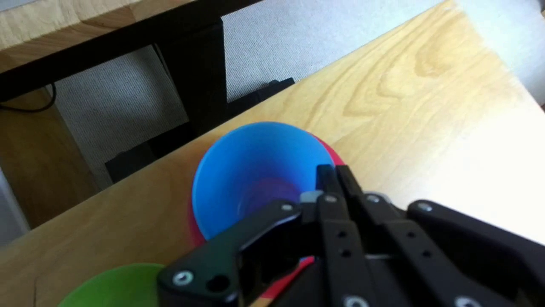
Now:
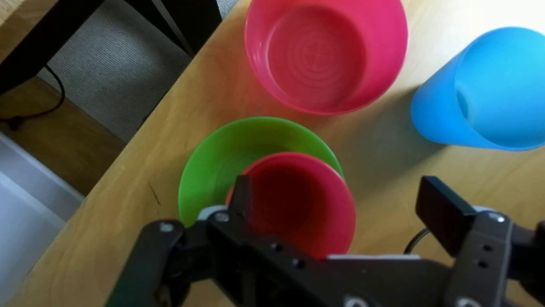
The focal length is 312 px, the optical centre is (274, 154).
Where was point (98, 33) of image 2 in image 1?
[115, 61]
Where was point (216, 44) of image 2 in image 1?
[176, 160]
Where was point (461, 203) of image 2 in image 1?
on the gripper
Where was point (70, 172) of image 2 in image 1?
[19, 176]
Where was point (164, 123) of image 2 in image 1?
[85, 219]
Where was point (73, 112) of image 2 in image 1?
[54, 121]
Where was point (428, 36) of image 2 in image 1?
hidden
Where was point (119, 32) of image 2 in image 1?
[134, 67]
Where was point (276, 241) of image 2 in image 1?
on the gripper
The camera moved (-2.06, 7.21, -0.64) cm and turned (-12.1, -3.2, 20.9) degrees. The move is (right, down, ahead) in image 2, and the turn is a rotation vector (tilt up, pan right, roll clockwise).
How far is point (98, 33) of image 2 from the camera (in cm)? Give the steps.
Same point in image 1: (115, 61)
Lens distortion: small
Corrected for the turn = (115, 61) rotated by (12.1, 3.2, -20.9) degrees = (91, 54)
Parallax in y = 54 - 33 = 21 px
Pixels from centre = 54 - 154 = -100 px
Depth = (focal length * move down - pixels from centre * move ahead) / parallax = (312 * 7.21 - (-100) * (-0.64)) / 21 = (2249.52 - 64) / 21 = 2185.52 / 21 = 104.1 cm
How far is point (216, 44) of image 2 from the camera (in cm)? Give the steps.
Same point in image 1: (176, 160)
Lens distortion: small
Corrected for the turn = (176, 160) rotated by (12.1, 3.2, -20.9) degrees = (191, 127)
Parallax in y = 127 - 44 = 83 px
Pixels from centre = 127 - 154 = -27 px
Depth = (focal length * move down - pixels from centre * move ahead) / parallax = (312 * 7.21 - (-27) * (-0.64)) / 83 = (2249.52 - 17.28) / 83 = 2232.24 / 83 = 26.9 cm
